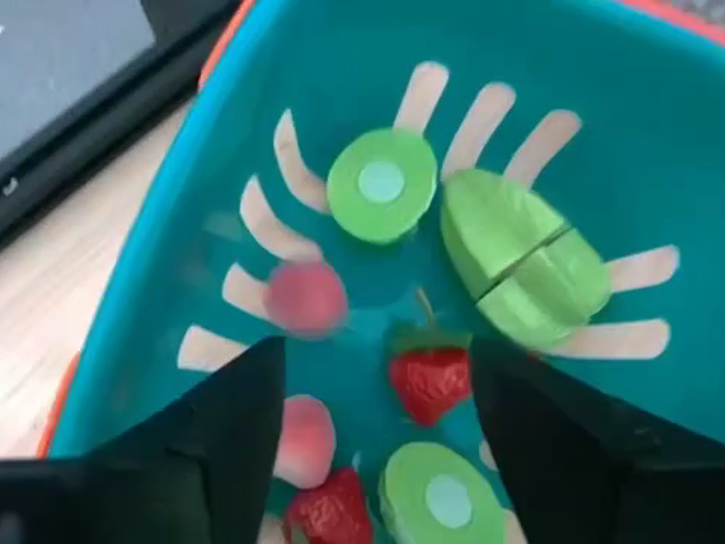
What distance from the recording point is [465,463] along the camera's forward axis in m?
0.181

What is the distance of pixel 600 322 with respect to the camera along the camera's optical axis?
19.1 cm

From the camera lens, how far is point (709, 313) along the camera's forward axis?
15.1cm

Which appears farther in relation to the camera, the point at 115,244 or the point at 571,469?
the point at 115,244

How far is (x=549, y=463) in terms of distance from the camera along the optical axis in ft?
0.247

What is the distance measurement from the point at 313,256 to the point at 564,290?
96 millimetres

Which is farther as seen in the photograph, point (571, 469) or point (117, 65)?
point (117, 65)

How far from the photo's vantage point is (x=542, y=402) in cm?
7.7

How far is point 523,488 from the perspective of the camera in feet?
0.275

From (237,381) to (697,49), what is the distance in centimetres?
15.6

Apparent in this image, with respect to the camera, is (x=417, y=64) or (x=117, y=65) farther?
(x=117, y=65)

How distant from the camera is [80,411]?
95 mm

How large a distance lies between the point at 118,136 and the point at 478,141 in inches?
5.76

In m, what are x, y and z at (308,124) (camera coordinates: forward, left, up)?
(0.173, 0.019, 0.052)

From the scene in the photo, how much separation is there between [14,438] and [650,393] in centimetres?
23.0

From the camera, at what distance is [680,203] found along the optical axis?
17.1 centimetres

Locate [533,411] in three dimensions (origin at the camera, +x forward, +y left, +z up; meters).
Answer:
(0.079, -0.027, -0.022)
